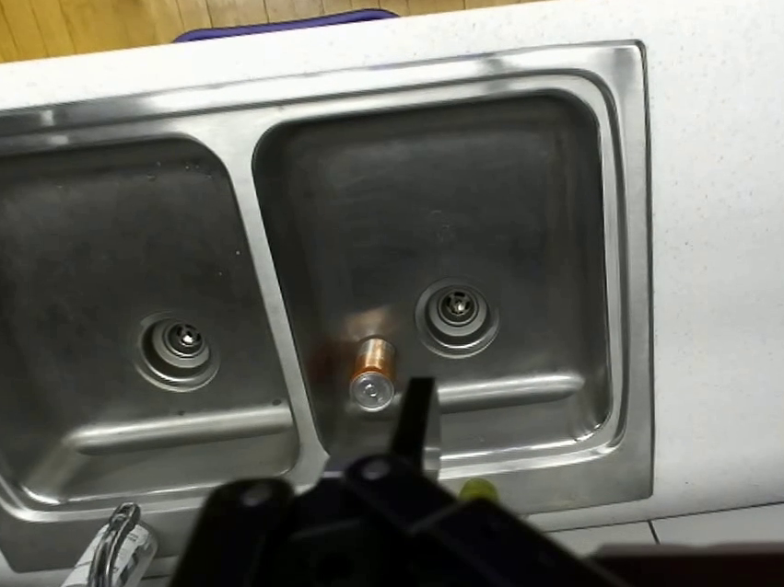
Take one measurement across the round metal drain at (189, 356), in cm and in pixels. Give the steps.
Physical size: about 11.2 cm
Endpoints: (137, 346), (218, 363)
Apparent size = sqrt((218 - 137)^2 + (363 - 346)^2) = 83 px
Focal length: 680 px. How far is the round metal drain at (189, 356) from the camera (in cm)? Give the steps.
Distance from the camera = focal length * physical size / apparent size = 680 * 11.2 / 83 = 91.8 cm
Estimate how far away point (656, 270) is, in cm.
74.4
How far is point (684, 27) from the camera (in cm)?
64.3
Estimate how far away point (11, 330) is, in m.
0.856
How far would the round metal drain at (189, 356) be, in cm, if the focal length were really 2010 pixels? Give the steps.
Distance from the camera = focal length * physical size / apparent size = 2010 * 11.2 / 83 = 271.2 cm
